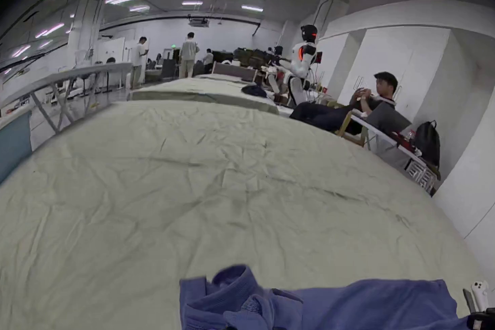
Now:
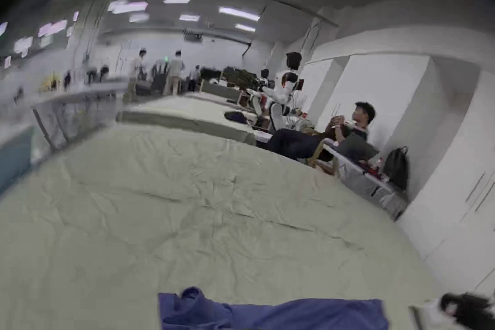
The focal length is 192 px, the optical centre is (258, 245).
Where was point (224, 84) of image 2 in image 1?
[237, 64]
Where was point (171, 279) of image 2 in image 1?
[194, 263]
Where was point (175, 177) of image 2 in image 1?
[194, 143]
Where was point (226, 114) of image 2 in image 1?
[244, 89]
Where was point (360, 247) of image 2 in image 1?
[410, 221]
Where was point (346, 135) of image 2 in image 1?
[373, 107]
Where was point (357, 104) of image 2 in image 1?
[378, 76]
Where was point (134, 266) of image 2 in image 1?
[142, 247]
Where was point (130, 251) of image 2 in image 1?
[137, 228]
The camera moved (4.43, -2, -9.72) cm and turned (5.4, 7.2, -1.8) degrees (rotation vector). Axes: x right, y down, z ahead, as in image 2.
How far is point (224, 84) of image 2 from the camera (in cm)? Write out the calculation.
Same point in image 1: (237, 64)
Lens distortion: too large to triangulate
Estimated depth ≈ 420.3 cm
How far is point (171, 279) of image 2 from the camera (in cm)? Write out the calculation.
Same point in image 1: (194, 263)
Lens distortion: too large to triangulate
Estimated depth ≈ 30.7 cm
